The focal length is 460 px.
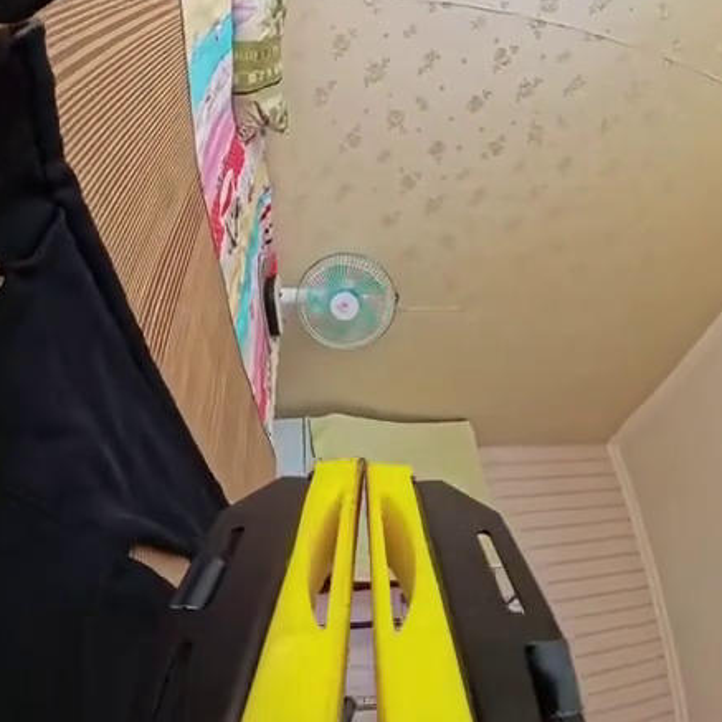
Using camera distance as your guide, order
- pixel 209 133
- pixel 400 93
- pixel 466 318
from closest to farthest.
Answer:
pixel 209 133 < pixel 400 93 < pixel 466 318

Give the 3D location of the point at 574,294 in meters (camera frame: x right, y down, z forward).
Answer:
(1.239, -0.432, 2.608)

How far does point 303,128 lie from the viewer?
1859 millimetres

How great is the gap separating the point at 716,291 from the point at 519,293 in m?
1.41

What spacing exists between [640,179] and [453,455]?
2178 mm

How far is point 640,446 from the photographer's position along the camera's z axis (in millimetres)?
3536

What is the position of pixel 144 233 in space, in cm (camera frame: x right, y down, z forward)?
(-34.4, -21.8, 71.1)

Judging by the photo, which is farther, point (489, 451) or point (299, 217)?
point (489, 451)

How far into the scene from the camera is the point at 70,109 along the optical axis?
444 mm

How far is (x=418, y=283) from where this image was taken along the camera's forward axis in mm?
2521

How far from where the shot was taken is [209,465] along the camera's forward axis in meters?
0.99

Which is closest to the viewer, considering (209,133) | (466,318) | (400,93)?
(209,133)

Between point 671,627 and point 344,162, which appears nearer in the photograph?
point 344,162

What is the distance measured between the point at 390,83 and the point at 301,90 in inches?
13.64

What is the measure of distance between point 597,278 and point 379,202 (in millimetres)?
1331

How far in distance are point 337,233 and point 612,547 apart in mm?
3249

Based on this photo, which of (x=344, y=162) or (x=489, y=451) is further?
(x=489, y=451)

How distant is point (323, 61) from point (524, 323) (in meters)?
1.83

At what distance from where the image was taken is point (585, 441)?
12.641ft

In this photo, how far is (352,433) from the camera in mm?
3211

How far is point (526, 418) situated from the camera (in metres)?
3.51

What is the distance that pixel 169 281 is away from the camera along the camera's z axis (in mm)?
831

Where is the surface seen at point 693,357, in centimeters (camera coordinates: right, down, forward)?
(244.5, -15.1, 297.6)
